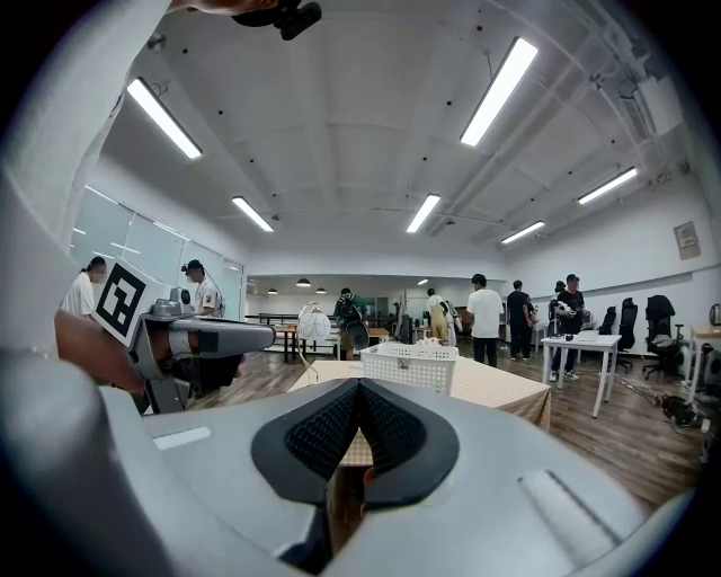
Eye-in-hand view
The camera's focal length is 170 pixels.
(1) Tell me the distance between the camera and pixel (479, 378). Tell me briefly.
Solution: Close to 0.74 meters.
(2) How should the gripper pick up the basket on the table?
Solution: Grip its rim and lift level.
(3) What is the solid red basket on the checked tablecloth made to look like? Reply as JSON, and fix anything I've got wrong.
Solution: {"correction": "The basket is white, not solid red", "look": "an open-topped basket with small holes in its sides"}
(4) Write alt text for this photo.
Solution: A wide fisheye view over a gripper's black jaws shows people working among tables in a bright room with a wooden floor.
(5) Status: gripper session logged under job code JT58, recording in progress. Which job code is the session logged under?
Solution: The session is logged under job code JT58.
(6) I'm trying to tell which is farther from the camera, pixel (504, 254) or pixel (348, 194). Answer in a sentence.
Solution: Pixel (504, 254) sits farther back.
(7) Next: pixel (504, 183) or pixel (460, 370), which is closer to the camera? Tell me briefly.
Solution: Pixel (460, 370), by the look of it.
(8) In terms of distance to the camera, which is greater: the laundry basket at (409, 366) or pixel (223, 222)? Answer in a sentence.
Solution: Pixel (223, 222) is further.
